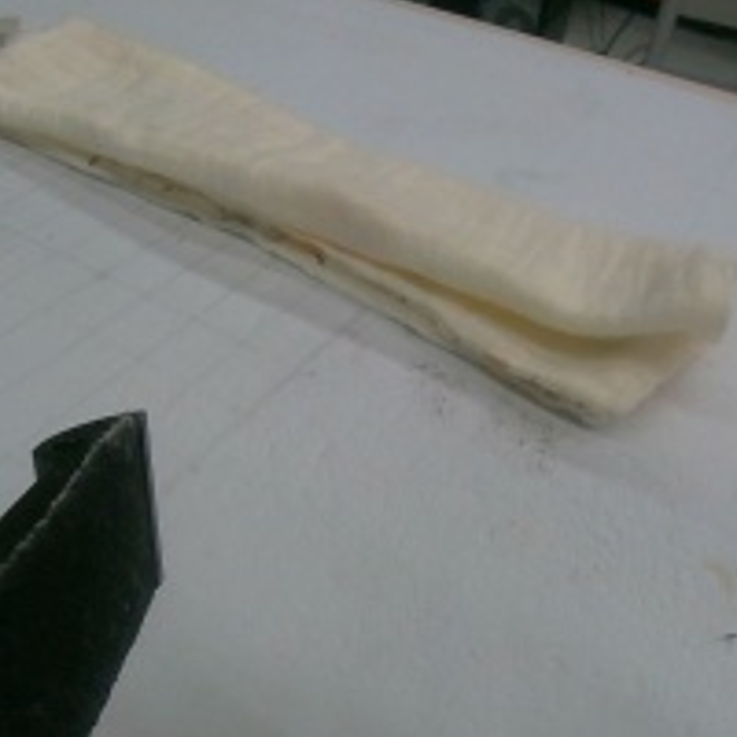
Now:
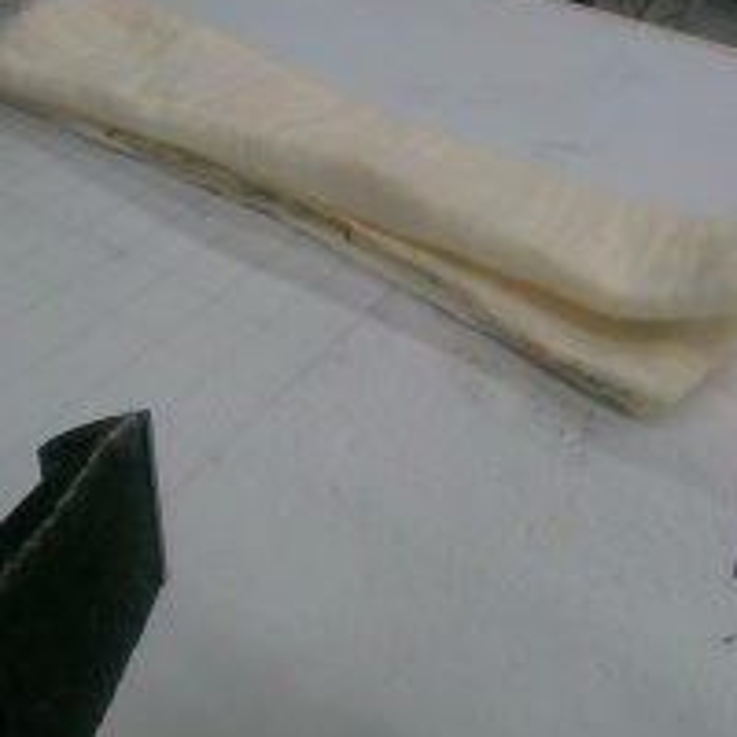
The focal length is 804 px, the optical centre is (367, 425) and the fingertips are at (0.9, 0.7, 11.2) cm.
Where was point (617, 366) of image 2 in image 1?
[572, 380]
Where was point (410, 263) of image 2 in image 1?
[380, 285]
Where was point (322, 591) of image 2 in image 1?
[295, 591]
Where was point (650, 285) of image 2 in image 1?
[603, 304]
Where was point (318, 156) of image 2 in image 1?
[292, 184]
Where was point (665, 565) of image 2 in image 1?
[616, 565]
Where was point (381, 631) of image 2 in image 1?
[351, 628]
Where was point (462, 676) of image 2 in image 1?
[427, 668]
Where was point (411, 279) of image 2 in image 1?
[380, 300]
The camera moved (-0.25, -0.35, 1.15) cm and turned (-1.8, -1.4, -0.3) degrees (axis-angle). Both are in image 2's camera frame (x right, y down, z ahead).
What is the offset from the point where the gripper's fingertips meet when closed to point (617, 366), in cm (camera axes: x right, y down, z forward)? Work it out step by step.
In image 1: (572, 380)
Lens distortion: small
Corrected for the turn = (572, 380) rotated by (1.8, 1.4, 0.3) degrees = (594, 355)
Shift in x = 594 − 617 = -23 px
Pixels from centre = 594 − 367 = 227 px
Depth = (focal length × move right − pixels from centre × move ahead) ÷ shift = (804 × (-0.25) − 227 × 1.15) ÷ (-23) = (-201 − 261.05) ÷ (-23) = -462.05 ÷ (-23) = 20.1 cm
Right of the camera = (x − centre x) × depth ÷ focal length = (617 − 367) × 20.1 ÷ 804 = 6.2 cm
Down from the camera = (y − centre y) × depth ÷ focal length = (366 − 425) × 20.1 ÷ 804 = -1.5 cm
From the fingertips = (right, down, depth) − fingertips = (6.2, -1.5, 20.1) − (0.9, 0.7, 11.2) = (5.3, -2.2, 8.9) cm
Between the fingers? no
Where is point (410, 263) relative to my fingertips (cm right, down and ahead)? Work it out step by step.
In image 1: (380, 285)
Lens distortion: small
Corrected for the turn = (380, 285) rotated by (1.8, 1.4, 0.3) degrees = (401, 259)
Shift in x = 401 − 410 = -9 px, too small to triangulate
Estimated depth ≈ 24.2 cm
Right of the camera = (x − centre x) × depth ÷ focal length = (410 − 367) × 24.2 ÷ 804 = 1.3 cm
Down from the camera = (y − centre y) × depth ÷ focal length = (263 − 425) × 24.2 ÷ 804 = -4.9 cm
From the fingertips = (right, down, depth) − fingertips = (1.3, -4.9, 24.2) − (0.9, 0.7, 11.2) = (0.4, -5.6, 13.0) cm
Between the fingers? no
